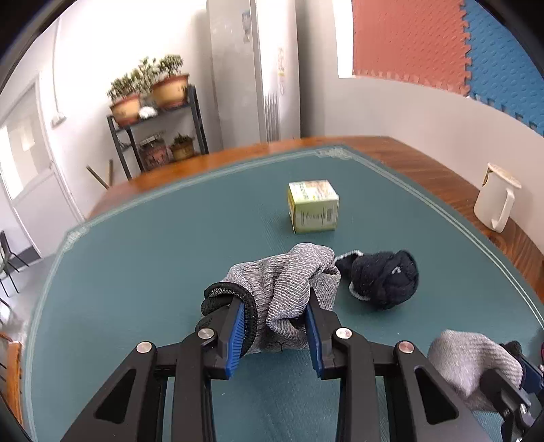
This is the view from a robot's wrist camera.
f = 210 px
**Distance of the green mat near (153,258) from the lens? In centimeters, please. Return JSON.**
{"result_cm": 23.6}

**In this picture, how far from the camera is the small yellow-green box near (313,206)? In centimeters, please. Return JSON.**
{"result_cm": 22.4}

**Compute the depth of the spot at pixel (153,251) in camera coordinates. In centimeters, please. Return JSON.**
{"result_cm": 24.7}

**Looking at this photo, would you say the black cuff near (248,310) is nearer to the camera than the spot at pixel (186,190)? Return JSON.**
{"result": true}

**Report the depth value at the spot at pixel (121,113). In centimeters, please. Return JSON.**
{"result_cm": 87.3}

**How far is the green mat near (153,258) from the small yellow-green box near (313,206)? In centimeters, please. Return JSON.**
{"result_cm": 20.8}

